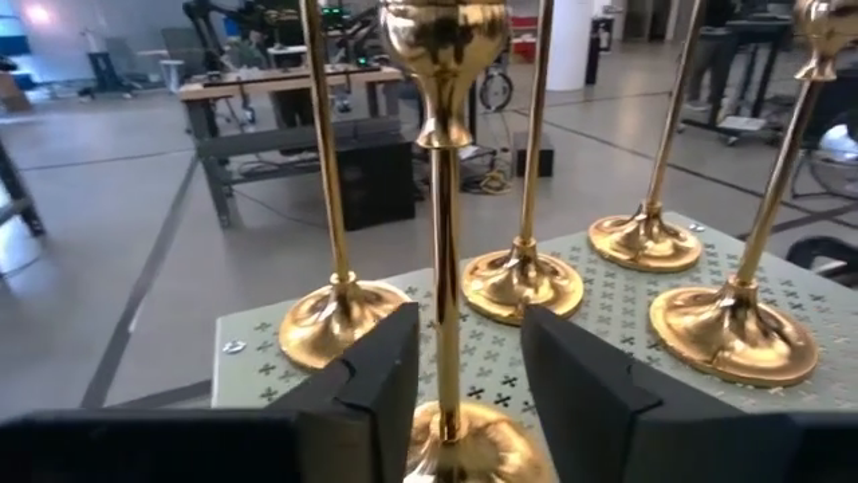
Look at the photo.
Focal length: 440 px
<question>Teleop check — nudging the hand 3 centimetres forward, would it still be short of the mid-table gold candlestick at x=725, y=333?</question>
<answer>Yes</answer>
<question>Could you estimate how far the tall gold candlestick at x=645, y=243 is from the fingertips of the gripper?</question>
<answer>About 19.5 centimetres</answer>
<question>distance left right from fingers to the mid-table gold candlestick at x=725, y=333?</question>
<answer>Right by 11.9 centimetres</answer>
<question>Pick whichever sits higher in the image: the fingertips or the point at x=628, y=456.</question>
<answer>The fingertips</answer>
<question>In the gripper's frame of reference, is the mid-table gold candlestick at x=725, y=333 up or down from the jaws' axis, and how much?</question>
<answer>Down by 4.6 centimetres</answer>
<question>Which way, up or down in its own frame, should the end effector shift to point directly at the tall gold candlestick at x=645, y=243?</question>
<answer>Down</answer>
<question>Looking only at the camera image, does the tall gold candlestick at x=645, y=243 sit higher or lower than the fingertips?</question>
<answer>Higher</answer>
